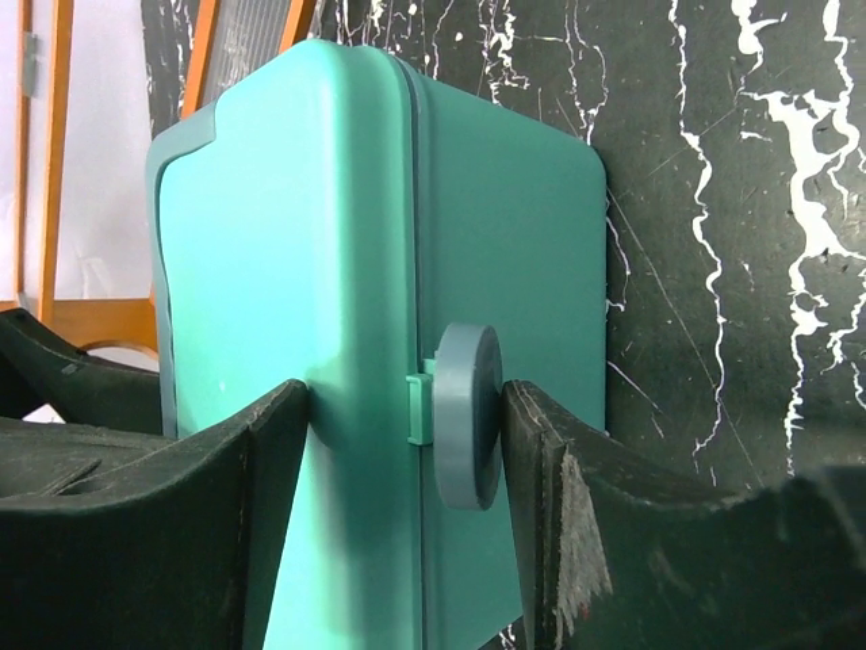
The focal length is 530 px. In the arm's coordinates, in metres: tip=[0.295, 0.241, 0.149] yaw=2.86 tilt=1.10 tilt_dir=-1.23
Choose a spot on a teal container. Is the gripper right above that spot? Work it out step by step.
Teal container: pixel (349, 206)
Spot straight below the gripper: (405, 390)
Gap right in the picture ≈ -0.007 m
Gap up in the picture ≈ 0.051 m
Picture right, in the arm's axes = (cos(yaw), sin(yaw)) = (cos(2.86), sin(2.86)) = (-0.961, 0.278)
Picture up, in the arm's axes = (-sin(yaw), cos(yaw)) = (-0.278, -0.961)
Move = gap right · picture right + gap up · picture up = -0.007 · (-0.961, 0.278) + 0.051 · (-0.278, -0.961) = (-0.007, -0.051) m
Target = tip + move = (0.295, 0.241) + (-0.007, -0.051) = (0.288, 0.190) m
Distance to move = √((-0.007)² + (-0.051)²) = 0.051 m
Lined up (within 0.02 m)? 0.051 ≥ 0.02, so no
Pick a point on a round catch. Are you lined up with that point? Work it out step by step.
Round catch: pixel (467, 378)
Spot straight below the gripper: (405, 390)
Gap right in the picture ≈ 0.026 m
Gap up in the picture ≈ 0.008 m
Picture right, in the arm's axes = (cos(yaw), sin(yaw)) = (cos(2.86), sin(2.86)) = (-0.961, 0.278)
Picture up, in the arm's axes = (-sin(yaw), cos(yaw)) = (-0.278, -0.961)
Move = gap right · picture right + gap up · picture up = 0.026 · (-0.961, 0.278) + 0.008 · (-0.278, -0.961) = (-0.027, 0.000) m
Target = tip + move = (0.295, 0.241) + (-0.027, 0.000) = (0.268, 0.241) m
Distance to move = √((-0.027)² + 0.000²) = 0.027 m
Lined up (within 0.02 m)? 0.027 ≥ 0.02, so no
